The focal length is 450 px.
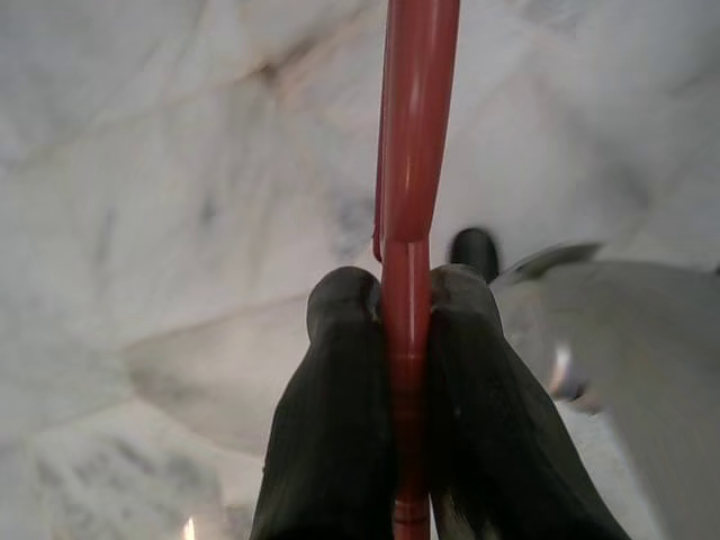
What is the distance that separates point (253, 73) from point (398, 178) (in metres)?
0.621

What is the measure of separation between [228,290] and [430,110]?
24.87 inches

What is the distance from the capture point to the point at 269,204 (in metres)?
0.636

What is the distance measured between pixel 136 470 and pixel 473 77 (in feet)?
2.545

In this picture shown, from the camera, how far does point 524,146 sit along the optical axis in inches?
22.83

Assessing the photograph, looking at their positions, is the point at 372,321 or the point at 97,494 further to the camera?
the point at 97,494

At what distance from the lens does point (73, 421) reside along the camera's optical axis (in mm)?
762

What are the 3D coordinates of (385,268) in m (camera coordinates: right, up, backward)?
(0.004, 0.001, -0.073)

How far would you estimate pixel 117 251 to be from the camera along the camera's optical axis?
69.6 centimetres

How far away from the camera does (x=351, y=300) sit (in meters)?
0.077

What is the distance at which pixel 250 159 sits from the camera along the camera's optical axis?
2.064ft

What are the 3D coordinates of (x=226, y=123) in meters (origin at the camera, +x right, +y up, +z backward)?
(-0.190, 0.208, -0.627)

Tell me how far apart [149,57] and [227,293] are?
356mm

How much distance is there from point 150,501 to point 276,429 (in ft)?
2.687

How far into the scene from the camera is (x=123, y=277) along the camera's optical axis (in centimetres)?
69.9

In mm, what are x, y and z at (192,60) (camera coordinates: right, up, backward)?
(-237, 296, -626)

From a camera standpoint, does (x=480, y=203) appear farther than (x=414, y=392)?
Yes

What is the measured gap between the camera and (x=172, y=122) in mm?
643

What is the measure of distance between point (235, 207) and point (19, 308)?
0.455m

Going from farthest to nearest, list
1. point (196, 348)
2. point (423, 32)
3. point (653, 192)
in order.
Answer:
point (196, 348) > point (653, 192) > point (423, 32)

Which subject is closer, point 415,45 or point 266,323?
point 415,45

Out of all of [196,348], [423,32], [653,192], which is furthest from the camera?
[196,348]

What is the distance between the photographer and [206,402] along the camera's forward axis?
0.686m
